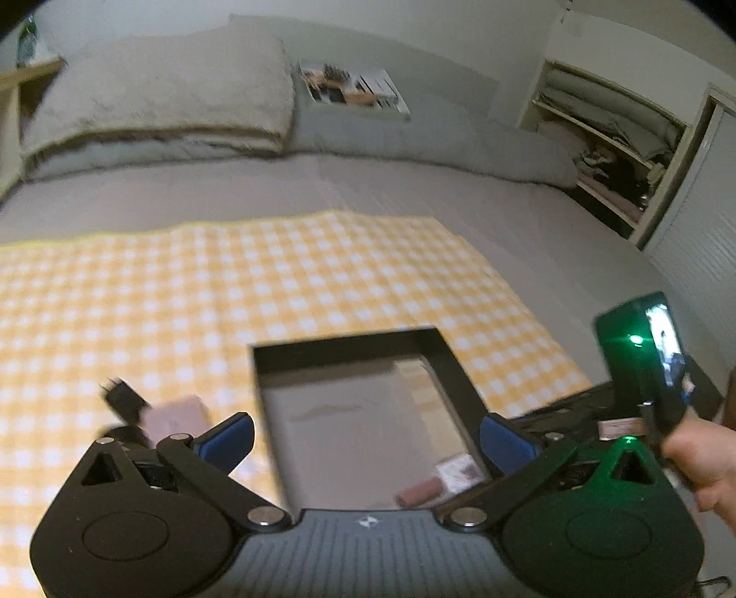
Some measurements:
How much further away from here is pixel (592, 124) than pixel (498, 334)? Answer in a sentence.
How much farther pixel (592, 124) is than pixel (498, 334) from the camera: 54.6 cm.
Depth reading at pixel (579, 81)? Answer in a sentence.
The image puts pixel (579, 81) at a depth of 99.9 cm.
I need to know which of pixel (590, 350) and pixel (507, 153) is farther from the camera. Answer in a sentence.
In terms of distance to the camera, between pixel (590, 350) and pixel (507, 153) the larger belongs to pixel (507, 153).
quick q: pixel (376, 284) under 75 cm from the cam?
yes
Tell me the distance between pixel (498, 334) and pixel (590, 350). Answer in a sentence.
In the real scene, pixel (498, 334) and pixel (590, 350) are separated by 21.6 cm, point to point.
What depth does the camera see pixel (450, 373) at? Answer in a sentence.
The camera's distance to pixel (450, 373) comes out to 35.0 cm.
